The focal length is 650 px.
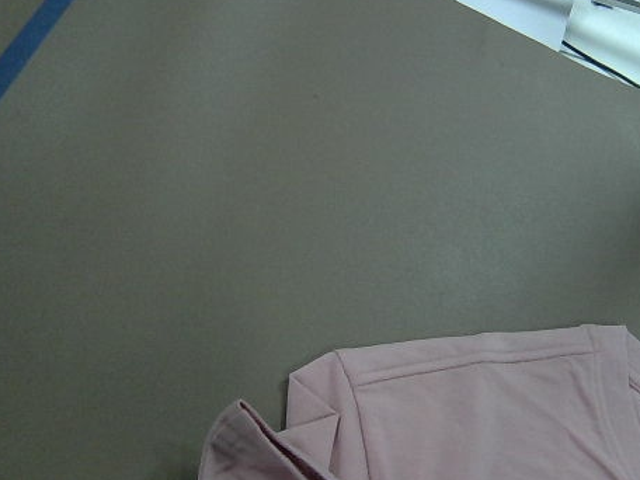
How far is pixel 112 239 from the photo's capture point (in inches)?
10.34

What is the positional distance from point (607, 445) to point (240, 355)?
0.554 ft

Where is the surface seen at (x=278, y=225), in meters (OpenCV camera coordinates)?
(-0.018, -0.006, 0.287)

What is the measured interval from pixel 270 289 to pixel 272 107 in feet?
0.311

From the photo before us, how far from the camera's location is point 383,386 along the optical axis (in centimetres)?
26.5

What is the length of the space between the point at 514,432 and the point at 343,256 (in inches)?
4.20

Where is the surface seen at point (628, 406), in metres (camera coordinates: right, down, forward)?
(0.145, 0.078, 0.295)

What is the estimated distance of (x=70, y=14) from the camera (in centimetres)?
30.7

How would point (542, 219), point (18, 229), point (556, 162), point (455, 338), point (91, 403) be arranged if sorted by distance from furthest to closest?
point (556, 162), point (542, 219), point (455, 338), point (18, 229), point (91, 403)

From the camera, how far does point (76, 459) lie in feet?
0.728

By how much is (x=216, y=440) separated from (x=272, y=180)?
117 millimetres

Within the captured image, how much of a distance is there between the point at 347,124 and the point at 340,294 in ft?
0.304

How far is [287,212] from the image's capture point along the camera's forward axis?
29.2 cm

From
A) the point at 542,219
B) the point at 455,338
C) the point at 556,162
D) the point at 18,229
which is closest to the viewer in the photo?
the point at 18,229

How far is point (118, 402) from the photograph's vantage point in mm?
235

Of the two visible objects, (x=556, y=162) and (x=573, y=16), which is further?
(x=573, y=16)

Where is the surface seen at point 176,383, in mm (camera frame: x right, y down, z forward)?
(-53, 53, 243)

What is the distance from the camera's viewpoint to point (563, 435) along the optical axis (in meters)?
0.277

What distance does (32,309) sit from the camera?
24.2 centimetres

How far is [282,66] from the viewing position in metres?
0.330

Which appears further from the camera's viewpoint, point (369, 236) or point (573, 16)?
point (573, 16)

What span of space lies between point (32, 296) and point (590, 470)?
0.778ft

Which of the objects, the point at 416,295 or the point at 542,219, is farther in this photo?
the point at 542,219
